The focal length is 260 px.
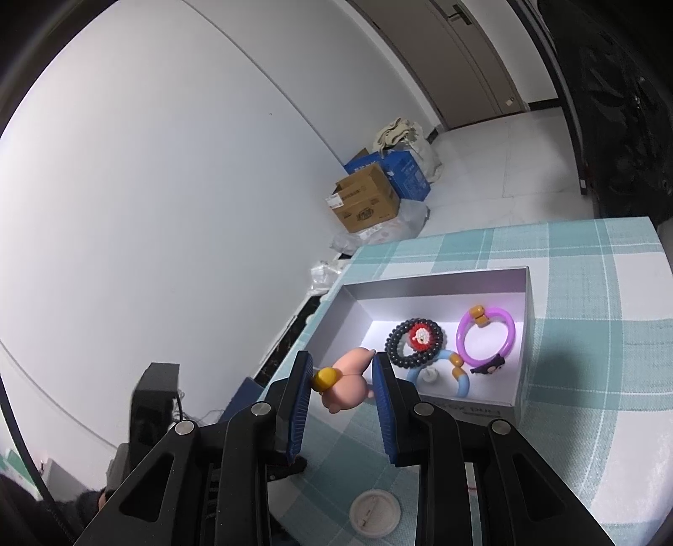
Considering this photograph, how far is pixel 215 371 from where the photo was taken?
2.965 ft

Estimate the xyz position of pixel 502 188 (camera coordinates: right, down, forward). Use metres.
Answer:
(0.731, -0.474, 0.959)

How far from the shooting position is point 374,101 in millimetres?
1438

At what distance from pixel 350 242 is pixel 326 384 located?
3.585 feet

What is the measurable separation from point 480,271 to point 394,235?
0.916 m

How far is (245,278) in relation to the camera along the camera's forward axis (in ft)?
3.216

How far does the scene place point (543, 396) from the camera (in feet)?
0.414

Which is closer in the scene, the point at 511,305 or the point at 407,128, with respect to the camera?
the point at 511,305

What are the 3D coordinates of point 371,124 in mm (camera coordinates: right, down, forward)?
(183, -1088, 1421)

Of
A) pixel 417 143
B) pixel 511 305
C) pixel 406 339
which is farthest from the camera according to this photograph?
pixel 417 143

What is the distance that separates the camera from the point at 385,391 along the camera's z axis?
3.43 inches

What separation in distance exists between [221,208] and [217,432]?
100.1cm

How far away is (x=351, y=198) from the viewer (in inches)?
42.26

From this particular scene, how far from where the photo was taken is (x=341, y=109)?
4.120 feet

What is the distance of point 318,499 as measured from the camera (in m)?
0.167

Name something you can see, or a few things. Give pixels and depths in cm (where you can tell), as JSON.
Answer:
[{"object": "grey box", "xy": [522, 319]}, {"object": "pink figure charm", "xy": [351, 380], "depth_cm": 10.8}]

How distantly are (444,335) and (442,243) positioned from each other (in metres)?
0.141

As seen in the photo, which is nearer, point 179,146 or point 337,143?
point 179,146
